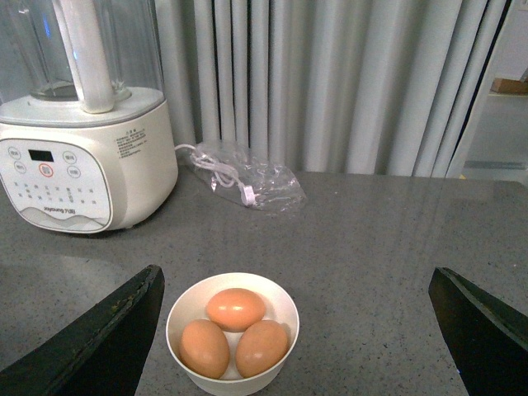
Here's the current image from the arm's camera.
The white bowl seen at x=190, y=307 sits 24.5cm from the gripper's fingertips.
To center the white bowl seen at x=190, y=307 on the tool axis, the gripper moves 8.1cm to the left and 17.8cm down.
